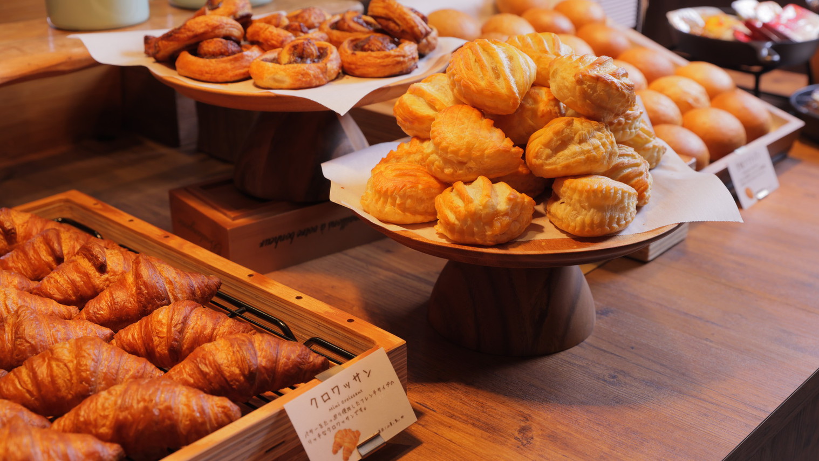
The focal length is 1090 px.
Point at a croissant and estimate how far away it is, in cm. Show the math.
Location: (248, 366)
Endpoints: (166, 372), (327, 359)
Span in the image = sqrt((327 - 166)^2 + (372 - 359)^2) = 162 px
True span ≈ 11.5 cm
Depth = focal length * true span / span in the image = 1090 * 11.5 / 162 = 77.4 cm
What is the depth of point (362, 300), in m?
1.059
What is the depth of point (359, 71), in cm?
108.0
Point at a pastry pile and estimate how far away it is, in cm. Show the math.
Location: (518, 143)
Endpoints: (373, 168), (649, 126)
Span in the image = sqrt((649 - 373)^2 + (168 - 126)^2) = 279 px
True span ≈ 22.1 cm
Depth = focal length * true span / span in the image = 1090 * 22.1 / 279 = 86.3 cm
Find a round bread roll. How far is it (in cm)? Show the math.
Location: (716, 130)
Endpoints: (686, 112), (741, 146)
Span in the image = sqrt((741 - 686)^2 + (146 - 112)^2) = 65 px
True span ≈ 7.7 cm
Depth = focal length * true span / span in the image = 1090 * 7.7 / 65 = 129.1 cm
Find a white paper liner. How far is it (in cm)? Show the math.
Location: (659, 212)
Endpoints: (331, 189), (734, 202)
Span in the image = sqrt((734 - 331)^2 + (202 - 189)^2) = 403 px
True span ≈ 34.3 cm
Depth = focal length * true span / span in the image = 1090 * 34.3 / 403 = 92.8 cm
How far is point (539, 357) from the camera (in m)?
0.962
